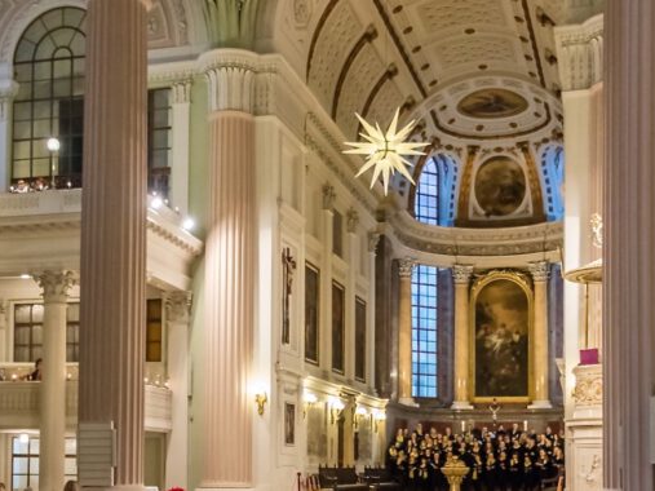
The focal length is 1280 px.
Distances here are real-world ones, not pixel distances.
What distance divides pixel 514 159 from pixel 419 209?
3813mm

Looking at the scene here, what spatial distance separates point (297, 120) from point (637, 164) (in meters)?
20.8

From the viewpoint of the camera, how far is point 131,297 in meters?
16.2

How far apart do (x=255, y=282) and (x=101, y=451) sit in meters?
11.4

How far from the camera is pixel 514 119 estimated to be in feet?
143

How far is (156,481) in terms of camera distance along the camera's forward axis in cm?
2690

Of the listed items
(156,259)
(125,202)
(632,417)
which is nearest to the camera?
(632,417)

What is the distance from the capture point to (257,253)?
88.4 feet

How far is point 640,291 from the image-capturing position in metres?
9.18

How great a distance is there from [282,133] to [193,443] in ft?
22.9

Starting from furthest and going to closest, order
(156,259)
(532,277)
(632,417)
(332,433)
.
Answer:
(532,277) > (332,433) > (156,259) > (632,417)

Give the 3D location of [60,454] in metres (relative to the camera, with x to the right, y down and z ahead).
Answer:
(-4.80, 3.75, 22.85)

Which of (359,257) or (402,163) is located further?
(359,257)

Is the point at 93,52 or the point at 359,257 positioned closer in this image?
the point at 93,52

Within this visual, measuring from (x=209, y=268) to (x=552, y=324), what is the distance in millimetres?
20675

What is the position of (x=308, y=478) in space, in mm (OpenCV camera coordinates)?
(-443, 5326, 29137)

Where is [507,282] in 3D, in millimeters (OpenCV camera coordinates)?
(6355, 1303, 45233)

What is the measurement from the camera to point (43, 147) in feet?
93.0

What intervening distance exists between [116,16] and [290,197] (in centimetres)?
1280

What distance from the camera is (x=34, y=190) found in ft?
81.2

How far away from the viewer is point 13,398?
23793 millimetres

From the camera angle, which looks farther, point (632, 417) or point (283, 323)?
point (283, 323)

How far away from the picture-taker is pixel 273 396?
2680 cm
